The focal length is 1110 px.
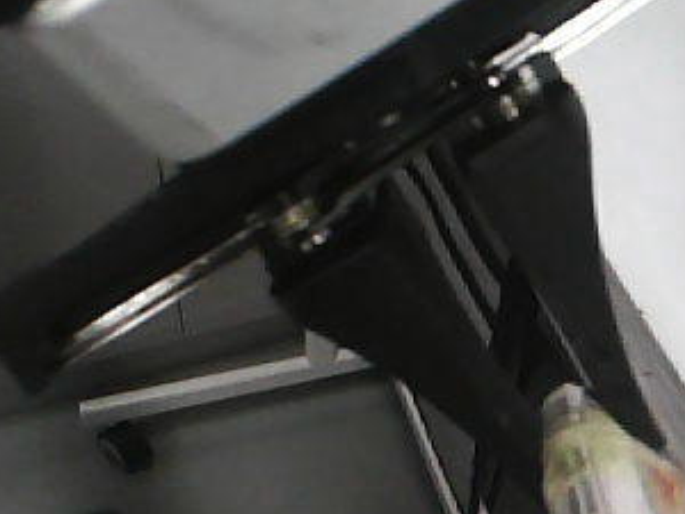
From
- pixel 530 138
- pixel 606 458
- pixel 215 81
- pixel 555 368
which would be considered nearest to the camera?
pixel 215 81

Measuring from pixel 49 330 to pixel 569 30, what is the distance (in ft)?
0.329

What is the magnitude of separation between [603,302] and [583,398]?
19 millimetres

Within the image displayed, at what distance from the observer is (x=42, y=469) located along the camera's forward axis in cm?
130.7

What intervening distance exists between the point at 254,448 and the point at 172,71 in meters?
1.228

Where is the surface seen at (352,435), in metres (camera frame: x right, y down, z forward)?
(0.012, 0.211, 1.319)

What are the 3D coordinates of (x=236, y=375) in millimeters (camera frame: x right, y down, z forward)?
(-125, 141, 1337)

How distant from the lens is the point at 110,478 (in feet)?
4.245

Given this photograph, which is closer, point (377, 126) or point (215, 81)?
point (215, 81)

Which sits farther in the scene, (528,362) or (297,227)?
(528,362)

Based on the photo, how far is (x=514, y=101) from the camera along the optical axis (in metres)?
0.176

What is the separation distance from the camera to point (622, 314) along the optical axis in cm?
40.6

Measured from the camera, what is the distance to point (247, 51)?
10.9 centimetres

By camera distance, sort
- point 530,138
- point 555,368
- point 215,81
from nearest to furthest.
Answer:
point 215,81 → point 530,138 → point 555,368

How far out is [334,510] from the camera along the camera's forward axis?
124.6 centimetres

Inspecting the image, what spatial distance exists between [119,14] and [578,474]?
83 millimetres

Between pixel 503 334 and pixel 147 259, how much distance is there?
2.75 inches

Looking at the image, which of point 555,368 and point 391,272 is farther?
point 555,368

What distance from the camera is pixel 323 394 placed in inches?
53.61

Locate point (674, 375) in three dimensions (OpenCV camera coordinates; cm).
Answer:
(11.6, 4.2, 38.4)

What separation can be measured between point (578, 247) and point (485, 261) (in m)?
0.022

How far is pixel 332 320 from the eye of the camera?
18.5 cm

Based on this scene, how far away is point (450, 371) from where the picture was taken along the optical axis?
0.621ft
